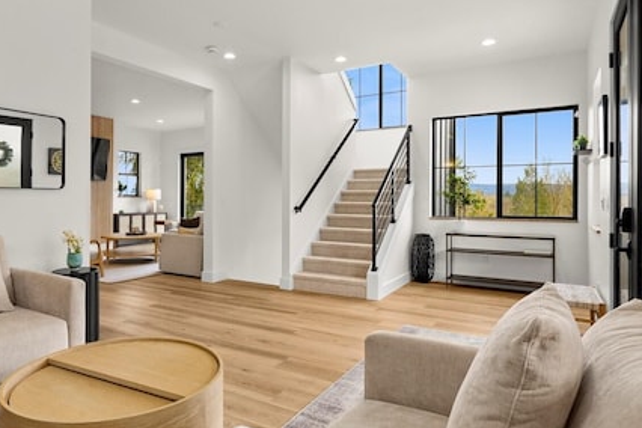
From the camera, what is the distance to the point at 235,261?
6.22 metres

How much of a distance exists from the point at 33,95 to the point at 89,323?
1717mm

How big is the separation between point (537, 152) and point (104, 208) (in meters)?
7.50

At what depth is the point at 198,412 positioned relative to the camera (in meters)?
1.66

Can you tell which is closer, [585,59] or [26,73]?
[26,73]

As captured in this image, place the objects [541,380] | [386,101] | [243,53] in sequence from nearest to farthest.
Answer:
[541,380] → [243,53] → [386,101]

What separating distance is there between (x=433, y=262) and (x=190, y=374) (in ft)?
15.8

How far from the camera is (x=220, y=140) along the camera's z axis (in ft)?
19.6

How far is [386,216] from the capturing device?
6154 mm

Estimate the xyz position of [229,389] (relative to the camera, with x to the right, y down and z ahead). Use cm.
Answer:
(-54, 101, 267)

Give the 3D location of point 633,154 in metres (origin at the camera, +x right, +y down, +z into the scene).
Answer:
(1.51, -0.30, 2.39)

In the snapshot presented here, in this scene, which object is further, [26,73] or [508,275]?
[508,275]

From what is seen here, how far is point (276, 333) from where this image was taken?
3780 mm

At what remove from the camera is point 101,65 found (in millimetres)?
5663

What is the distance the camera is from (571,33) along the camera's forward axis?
16.1ft

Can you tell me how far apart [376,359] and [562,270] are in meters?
4.76

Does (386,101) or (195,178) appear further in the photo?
(195,178)

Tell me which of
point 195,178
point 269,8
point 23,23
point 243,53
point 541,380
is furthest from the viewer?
point 195,178

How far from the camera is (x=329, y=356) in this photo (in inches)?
129

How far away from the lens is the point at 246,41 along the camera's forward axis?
4863 mm

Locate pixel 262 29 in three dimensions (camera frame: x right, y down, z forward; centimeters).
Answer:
(-60, -186, 455)

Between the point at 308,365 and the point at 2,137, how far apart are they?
2619mm

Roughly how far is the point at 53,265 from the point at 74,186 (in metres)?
0.65
